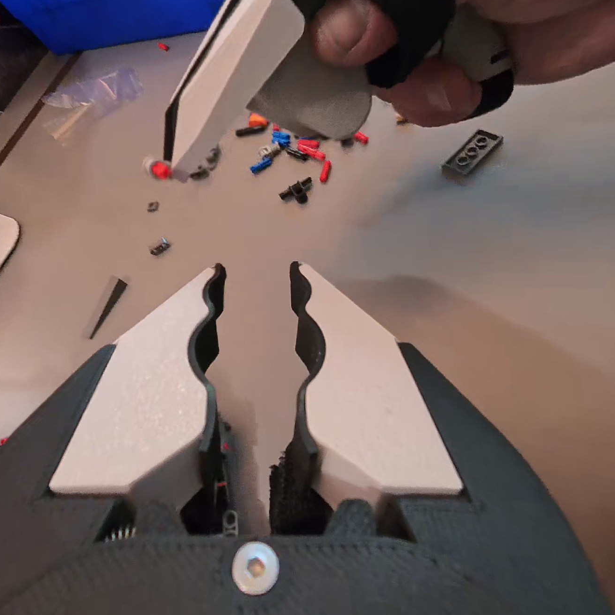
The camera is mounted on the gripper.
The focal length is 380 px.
> Give me the depth of the spot at 239,408. Roughly is fine.
0.21 metres.
> Work out how far the spot at 218,524 is from the camera's viewpoint. Roughly is fine.
0.18 metres.
> What is the Euclidean distance between the spot at 239,408 and the spot at 379,343? Roughly is fine.
0.13 metres.
> Which object, the spot at 579,477 or the spot at 404,299, has more distance to the camera?
The spot at 404,299.
> Range to the spot at 379,343? Roughly is fine.
0.10 metres.
